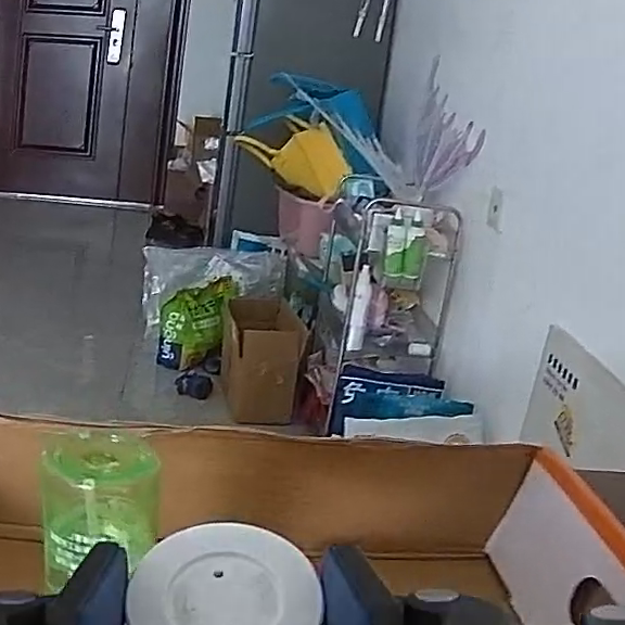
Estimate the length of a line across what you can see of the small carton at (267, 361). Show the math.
Real span: about 21.9 cm
Opposite edges: (224, 361), (302, 361)
Span in the image = 302 - 224 = 78 px
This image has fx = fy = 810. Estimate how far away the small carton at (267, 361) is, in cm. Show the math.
Depth = focal length * real span / span in the image = 810 * 21.9 / 78 = 227.4 cm
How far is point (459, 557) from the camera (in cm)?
40.6
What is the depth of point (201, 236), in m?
3.665
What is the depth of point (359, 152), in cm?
234.7
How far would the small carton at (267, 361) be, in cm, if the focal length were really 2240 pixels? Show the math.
Depth = focal length * real span / span in the image = 2240 * 21.9 / 78 = 628.9 cm
